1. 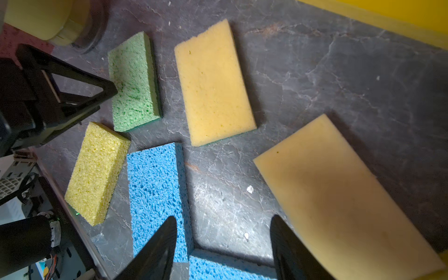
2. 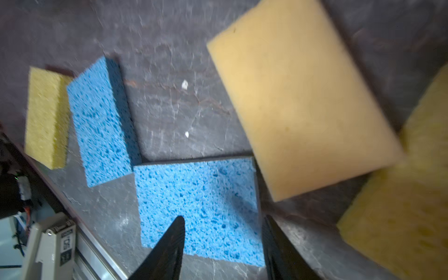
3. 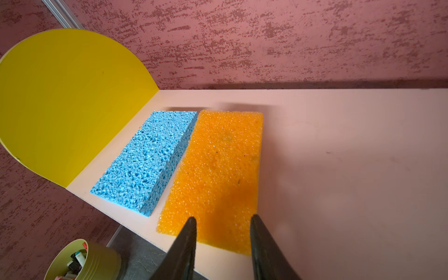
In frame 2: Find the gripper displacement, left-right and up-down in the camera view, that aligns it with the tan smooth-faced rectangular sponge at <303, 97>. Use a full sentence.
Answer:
In the wrist camera view, aligning the jaws with the tan smooth-faced rectangular sponge at <303, 97> takes a move of 5.0 centimeters to the right and 6.5 centimeters up.
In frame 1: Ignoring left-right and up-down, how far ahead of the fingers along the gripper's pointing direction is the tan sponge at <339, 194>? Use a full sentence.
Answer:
Counting only the direction the gripper points, the tan sponge at <339, 194> is ahead of the jaw tips by 2.6 centimeters.
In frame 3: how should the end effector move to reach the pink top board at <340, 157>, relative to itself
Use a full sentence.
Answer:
In gripper coordinates, the offset from the fingertips to the pink top board at <340, 157> is 10.1 centimeters to the right, 1.3 centimeters up and 4.7 centimeters forward.
